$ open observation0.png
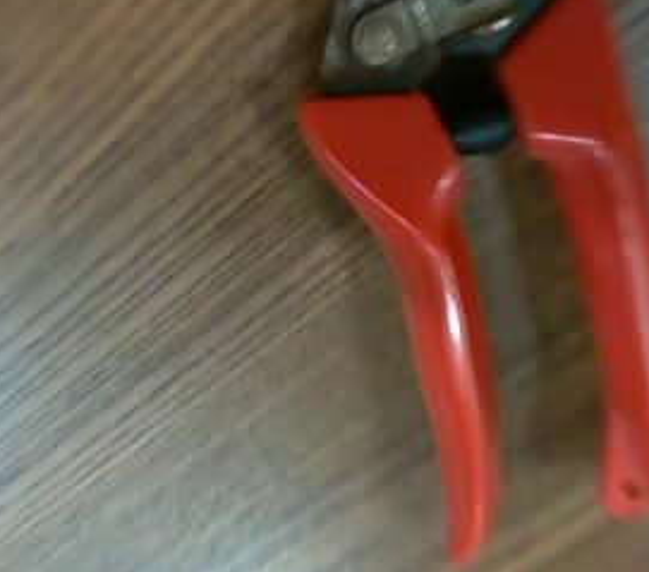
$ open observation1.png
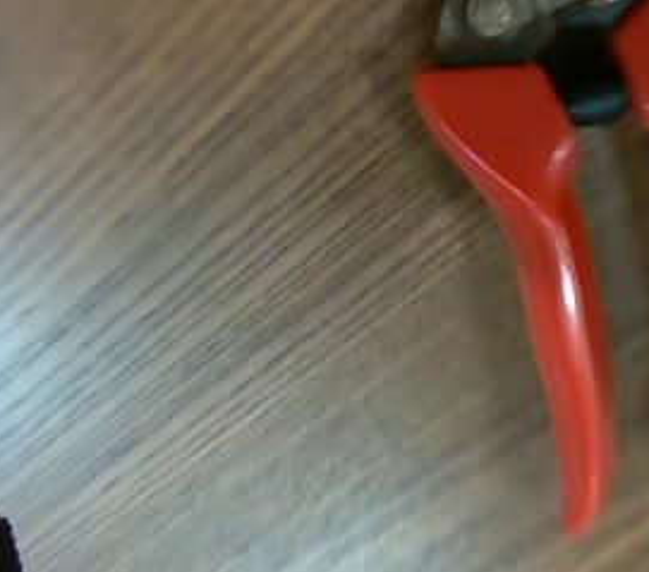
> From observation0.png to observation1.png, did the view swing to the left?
yes
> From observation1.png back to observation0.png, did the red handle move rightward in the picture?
no
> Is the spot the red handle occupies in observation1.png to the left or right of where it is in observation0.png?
right
